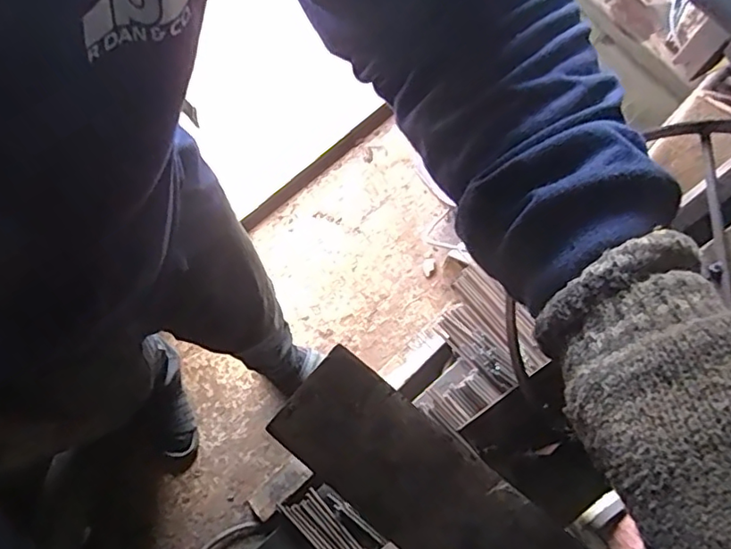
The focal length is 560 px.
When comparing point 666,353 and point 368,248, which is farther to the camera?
point 368,248

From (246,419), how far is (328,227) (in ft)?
1.594

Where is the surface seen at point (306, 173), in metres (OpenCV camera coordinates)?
(-0.145, -0.240, 1.385)

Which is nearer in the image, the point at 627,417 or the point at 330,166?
the point at 627,417

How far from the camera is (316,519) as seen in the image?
76.5 centimetres

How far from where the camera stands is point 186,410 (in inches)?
46.51

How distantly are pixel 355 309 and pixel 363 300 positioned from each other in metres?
0.028

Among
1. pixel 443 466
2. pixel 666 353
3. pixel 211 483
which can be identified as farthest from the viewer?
pixel 211 483

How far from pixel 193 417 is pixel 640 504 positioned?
3.753 feet

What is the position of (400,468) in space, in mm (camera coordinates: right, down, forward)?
(14, 81, 230)

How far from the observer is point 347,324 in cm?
128.4

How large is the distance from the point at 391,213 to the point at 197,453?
2.319 ft

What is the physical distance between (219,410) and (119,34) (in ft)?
3.464

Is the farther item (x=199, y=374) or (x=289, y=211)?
(x=289, y=211)

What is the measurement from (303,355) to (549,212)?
1015mm

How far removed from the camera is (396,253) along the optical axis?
1.348 metres

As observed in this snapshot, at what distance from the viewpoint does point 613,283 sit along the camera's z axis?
0.201 meters

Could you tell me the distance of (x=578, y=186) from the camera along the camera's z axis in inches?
8.71

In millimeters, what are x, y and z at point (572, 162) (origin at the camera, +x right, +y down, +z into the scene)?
(81, -43, 231)

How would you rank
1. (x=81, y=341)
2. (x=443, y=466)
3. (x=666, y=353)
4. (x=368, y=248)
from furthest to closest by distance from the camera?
1. (x=368, y=248)
2. (x=81, y=341)
3. (x=443, y=466)
4. (x=666, y=353)

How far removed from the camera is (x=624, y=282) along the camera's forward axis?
0.657 feet

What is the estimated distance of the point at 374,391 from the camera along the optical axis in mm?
240

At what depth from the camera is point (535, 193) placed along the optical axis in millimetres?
229
